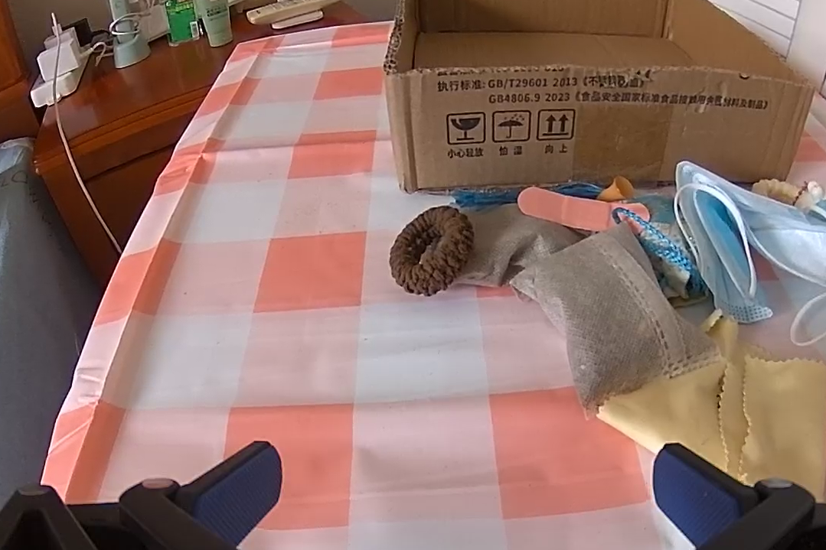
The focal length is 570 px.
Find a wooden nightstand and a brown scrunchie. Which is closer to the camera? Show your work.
Wooden nightstand: pixel (123, 122), depth ≈ 54.7 cm
Brown scrunchie: pixel (429, 252), depth ≈ 25.9 cm
Compare the depths: 25.9 < 54.7
Closer: brown scrunchie
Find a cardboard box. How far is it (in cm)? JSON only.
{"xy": [514, 76], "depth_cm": 27.0}
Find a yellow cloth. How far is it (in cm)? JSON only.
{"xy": [749, 411], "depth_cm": 21.3}
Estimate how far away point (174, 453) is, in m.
0.212
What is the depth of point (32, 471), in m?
0.369
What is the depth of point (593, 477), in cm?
20.6
